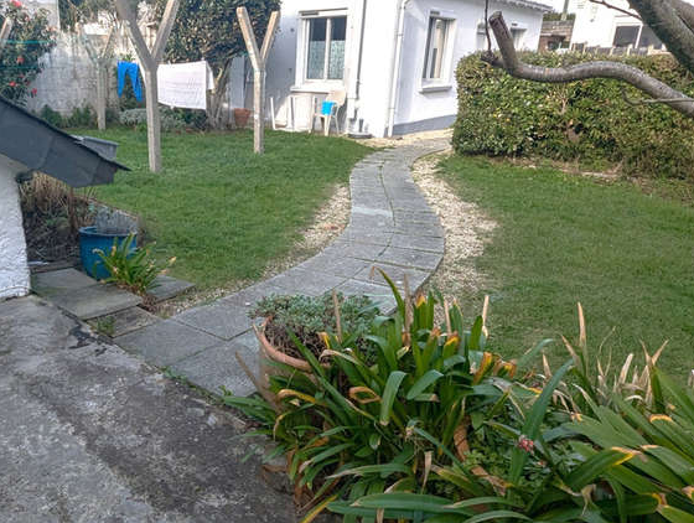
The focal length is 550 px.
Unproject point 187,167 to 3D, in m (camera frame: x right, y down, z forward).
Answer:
(-2.72, -1.59, 8.97)

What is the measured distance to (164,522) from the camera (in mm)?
1965

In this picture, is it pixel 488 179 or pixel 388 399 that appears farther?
pixel 488 179

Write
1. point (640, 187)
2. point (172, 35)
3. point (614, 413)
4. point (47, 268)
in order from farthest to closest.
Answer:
point (172, 35) → point (640, 187) → point (47, 268) → point (614, 413)

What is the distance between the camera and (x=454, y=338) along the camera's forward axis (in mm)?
2387

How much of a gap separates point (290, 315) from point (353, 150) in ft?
30.5

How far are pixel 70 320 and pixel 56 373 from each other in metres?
0.70

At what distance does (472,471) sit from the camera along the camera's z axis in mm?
1969

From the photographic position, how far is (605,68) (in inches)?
70.6

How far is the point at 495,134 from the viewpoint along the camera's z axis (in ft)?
35.6

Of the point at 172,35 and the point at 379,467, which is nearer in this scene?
the point at 379,467

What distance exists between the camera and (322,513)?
2.17 metres

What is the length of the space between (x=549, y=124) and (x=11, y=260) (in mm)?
9301

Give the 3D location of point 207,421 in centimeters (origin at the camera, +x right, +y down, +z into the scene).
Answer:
(-69, 79, 263)

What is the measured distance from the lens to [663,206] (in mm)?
8136

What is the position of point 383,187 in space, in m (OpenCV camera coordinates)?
(0.47, -1.12, 8.64)

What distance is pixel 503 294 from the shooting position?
4981 mm

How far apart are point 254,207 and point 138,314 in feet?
11.2

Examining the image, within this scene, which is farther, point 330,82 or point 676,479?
point 330,82

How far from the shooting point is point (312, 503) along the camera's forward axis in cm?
221

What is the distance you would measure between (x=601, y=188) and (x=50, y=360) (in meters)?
8.23

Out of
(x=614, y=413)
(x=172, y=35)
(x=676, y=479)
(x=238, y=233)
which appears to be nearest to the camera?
(x=676, y=479)

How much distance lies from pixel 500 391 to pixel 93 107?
13310 mm
